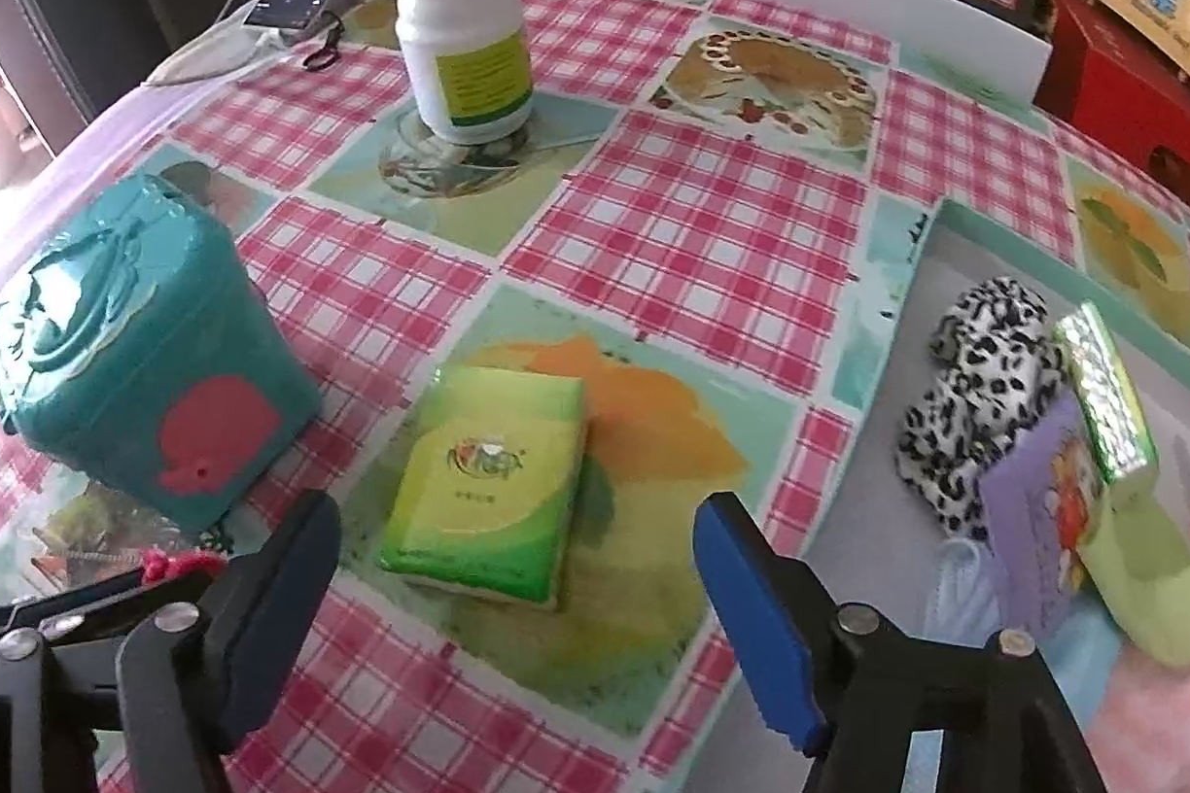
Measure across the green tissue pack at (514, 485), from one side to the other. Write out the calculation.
Real size ≈ 4.7 cm
Opposite edges: (405, 465), (574, 496)
Apparent size = √((574 - 405)² + (496 - 465)²) = 172 px
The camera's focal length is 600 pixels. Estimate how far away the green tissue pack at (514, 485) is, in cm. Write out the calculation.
Depth = focal length × real size / apparent size = 600 × 4.7 / 172 = 16.4 cm
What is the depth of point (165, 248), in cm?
13.5
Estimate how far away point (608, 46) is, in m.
0.317
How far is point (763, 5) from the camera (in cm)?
32.9
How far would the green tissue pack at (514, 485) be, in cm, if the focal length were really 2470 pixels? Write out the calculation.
Depth = focal length × real size / apparent size = 2470 × 4.7 / 172 = 67.5 cm
